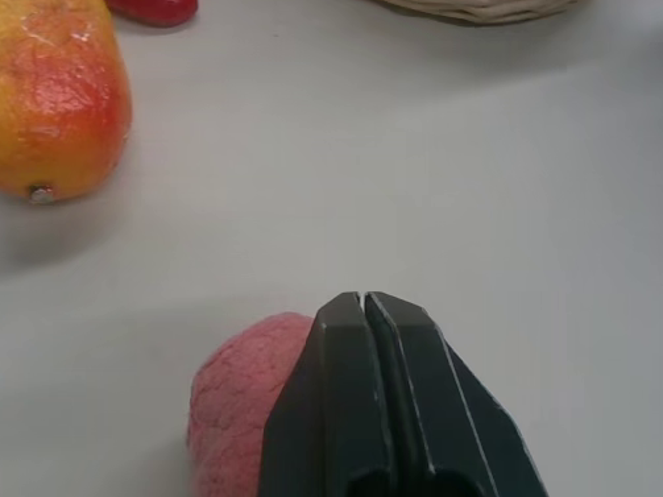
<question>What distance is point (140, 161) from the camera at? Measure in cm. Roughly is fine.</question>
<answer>18</answer>
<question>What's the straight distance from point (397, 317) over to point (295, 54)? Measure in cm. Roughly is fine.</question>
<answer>18</answer>
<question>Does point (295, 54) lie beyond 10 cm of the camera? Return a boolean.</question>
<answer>true</answer>
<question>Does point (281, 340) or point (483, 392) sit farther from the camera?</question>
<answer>point (281, 340)</answer>
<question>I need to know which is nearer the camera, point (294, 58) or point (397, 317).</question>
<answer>point (397, 317)</answer>
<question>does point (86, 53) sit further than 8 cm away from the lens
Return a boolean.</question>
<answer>true</answer>
